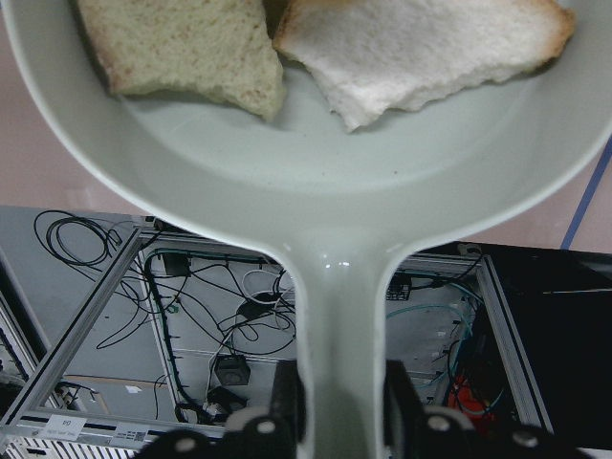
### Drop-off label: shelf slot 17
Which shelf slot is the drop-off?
Slot 17

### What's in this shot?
A wrist-camera view of a pale scoop-like utensil with a handle, holding pieces of what looks like bread, above a metal frame with a tangle of cables.

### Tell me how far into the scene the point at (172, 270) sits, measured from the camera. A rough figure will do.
154 centimetres

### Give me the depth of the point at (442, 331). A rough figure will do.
159 centimetres

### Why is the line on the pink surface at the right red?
It isn't red, it's blue.

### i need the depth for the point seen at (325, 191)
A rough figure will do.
19 centimetres

